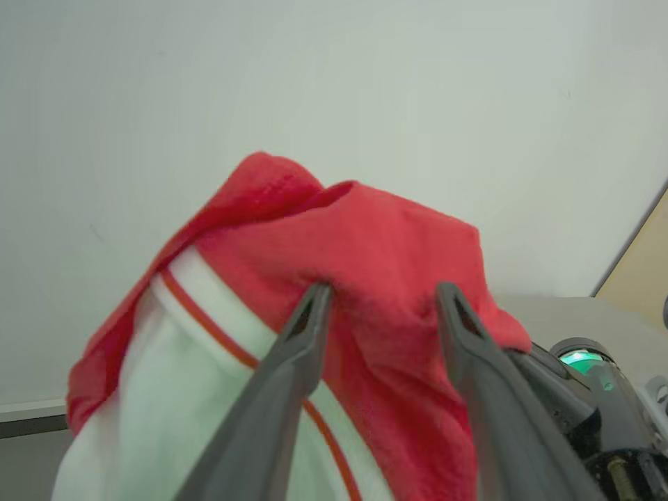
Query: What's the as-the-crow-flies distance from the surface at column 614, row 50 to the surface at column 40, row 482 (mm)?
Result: The distance is about 1398 mm.
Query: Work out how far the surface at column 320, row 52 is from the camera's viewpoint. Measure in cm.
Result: About 50.0 cm from the camera.
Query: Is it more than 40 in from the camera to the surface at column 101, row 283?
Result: nope
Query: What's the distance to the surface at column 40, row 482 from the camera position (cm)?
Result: Somewhere near 52.1 cm.
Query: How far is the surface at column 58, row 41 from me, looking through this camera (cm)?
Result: I'd say 38.1 cm.
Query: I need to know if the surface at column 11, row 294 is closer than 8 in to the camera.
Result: nope
